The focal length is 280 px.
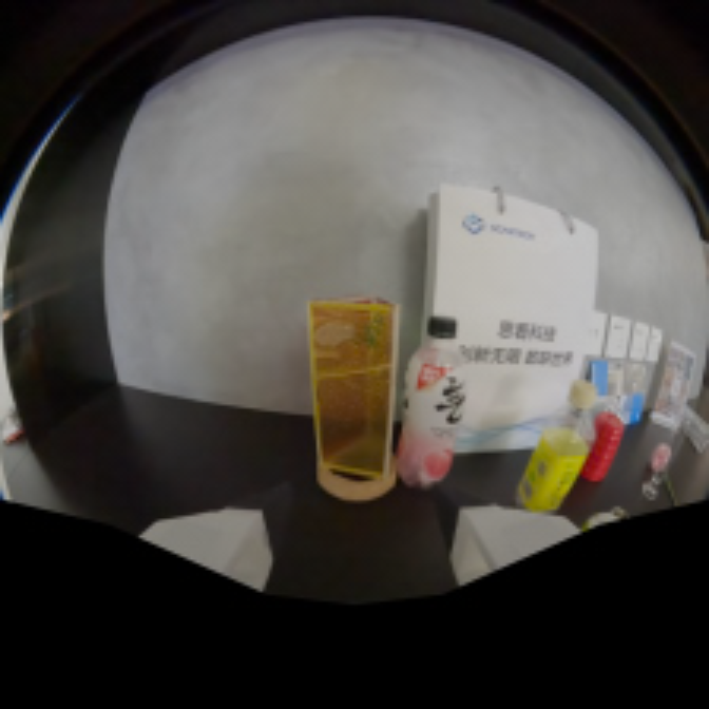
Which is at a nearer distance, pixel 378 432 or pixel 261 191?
pixel 378 432

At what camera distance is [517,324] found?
11.55 inches

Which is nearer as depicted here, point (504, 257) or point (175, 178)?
point (504, 257)

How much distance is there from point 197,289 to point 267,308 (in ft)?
0.49

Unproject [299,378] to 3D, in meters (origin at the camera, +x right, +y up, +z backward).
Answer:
(-0.095, -0.037, -0.466)

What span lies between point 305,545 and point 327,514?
0.168ft

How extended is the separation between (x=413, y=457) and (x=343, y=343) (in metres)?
0.15

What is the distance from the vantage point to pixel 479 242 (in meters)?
0.26

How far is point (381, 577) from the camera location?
0.20 metres

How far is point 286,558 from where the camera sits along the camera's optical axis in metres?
0.21

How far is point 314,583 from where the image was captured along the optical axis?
0.19m

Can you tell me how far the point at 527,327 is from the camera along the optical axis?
0.963ft

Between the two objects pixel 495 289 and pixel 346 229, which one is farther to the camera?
pixel 346 229

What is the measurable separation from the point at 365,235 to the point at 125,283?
55.0cm

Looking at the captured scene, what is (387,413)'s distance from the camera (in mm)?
275

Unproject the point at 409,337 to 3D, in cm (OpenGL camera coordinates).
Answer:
(8.5, 3.0, -42.2)

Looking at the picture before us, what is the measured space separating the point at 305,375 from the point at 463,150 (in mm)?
460

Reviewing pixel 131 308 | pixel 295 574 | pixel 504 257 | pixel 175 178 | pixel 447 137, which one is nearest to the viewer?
pixel 295 574

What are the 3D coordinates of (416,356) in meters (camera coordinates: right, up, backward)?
(0.063, 0.000, -0.278)

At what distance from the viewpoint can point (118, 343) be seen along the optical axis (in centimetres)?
50.5

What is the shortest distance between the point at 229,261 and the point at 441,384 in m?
0.38

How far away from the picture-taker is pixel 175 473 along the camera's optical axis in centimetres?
30.5

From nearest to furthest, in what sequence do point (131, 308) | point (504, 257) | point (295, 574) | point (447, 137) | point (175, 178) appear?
point (295, 574)
point (504, 257)
point (447, 137)
point (175, 178)
point (131, 308)
